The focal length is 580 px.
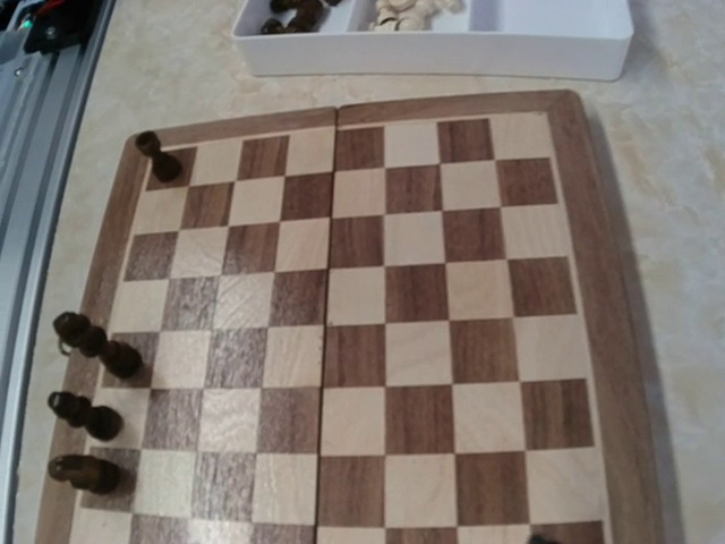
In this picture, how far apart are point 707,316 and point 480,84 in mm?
201

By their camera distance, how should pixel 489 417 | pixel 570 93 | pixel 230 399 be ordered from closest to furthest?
pixel 489 417 → pixel 230 399 → pixel 570 93

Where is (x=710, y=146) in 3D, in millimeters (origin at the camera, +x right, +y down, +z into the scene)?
(215, -76, 314)

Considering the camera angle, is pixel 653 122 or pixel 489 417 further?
pixel 653 122

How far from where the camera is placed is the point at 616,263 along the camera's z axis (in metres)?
0.265

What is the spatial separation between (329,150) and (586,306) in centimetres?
16.4

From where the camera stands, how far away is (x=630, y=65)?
0.354 m

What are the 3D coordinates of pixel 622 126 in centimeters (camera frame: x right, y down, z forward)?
(16.3, -9.0, 33.1)

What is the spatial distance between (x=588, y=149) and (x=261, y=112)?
0.705ft

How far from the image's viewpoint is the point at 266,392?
0.865 feet

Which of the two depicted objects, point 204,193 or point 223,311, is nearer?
point 223,311

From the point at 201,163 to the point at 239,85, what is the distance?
0.095 metres

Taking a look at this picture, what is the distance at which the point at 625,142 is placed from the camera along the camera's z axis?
0.325 metres

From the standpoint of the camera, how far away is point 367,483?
0.776 ft

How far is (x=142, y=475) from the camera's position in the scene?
255mm

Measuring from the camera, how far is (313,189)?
0.314m

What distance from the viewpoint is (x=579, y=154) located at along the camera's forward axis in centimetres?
29.7

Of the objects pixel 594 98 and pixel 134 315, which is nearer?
pixel 134 315

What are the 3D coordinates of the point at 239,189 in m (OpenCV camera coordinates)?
(-0.067, -0.047, 0.324)

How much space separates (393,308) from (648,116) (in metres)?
0.209

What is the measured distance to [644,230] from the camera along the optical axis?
0.972ft

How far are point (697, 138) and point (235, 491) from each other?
0.325 meters

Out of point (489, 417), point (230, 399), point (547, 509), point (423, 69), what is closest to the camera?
point (547, 509)
